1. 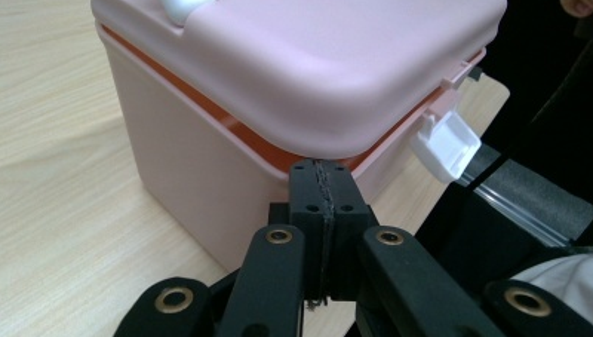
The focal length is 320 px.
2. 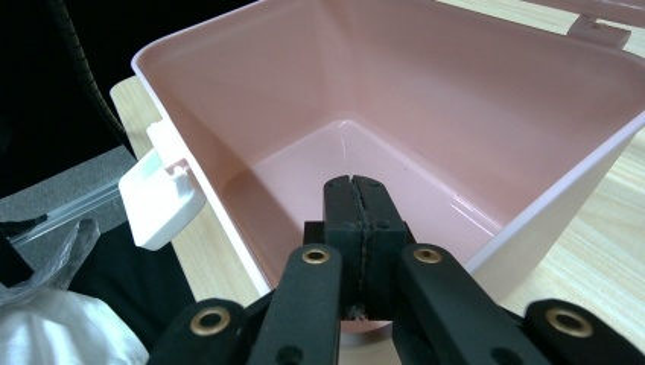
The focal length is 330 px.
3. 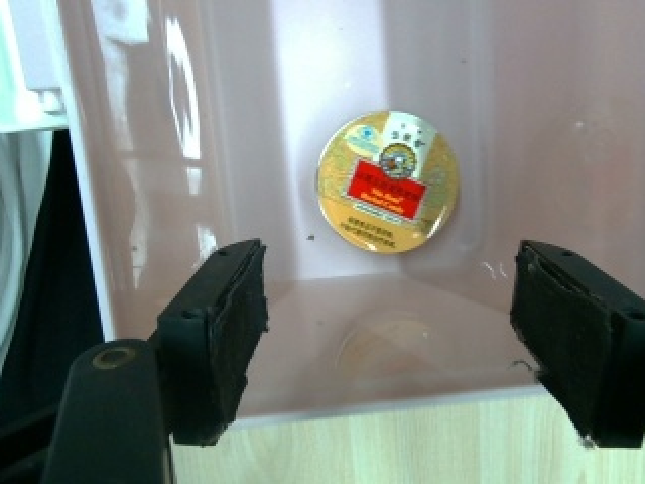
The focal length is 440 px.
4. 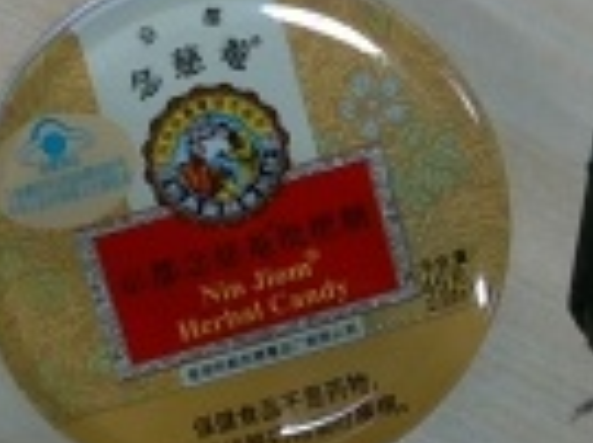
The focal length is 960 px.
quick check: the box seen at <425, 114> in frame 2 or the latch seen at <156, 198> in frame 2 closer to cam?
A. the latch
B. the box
A.
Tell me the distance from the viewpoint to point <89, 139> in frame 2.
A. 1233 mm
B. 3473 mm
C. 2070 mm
A.
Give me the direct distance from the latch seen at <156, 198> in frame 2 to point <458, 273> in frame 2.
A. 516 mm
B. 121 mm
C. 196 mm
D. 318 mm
B.
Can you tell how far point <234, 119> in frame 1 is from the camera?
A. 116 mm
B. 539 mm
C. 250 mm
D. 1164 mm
A.
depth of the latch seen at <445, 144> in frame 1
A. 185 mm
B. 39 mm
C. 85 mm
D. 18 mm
A.
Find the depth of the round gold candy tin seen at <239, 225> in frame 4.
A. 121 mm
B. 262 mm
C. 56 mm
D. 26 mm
A.
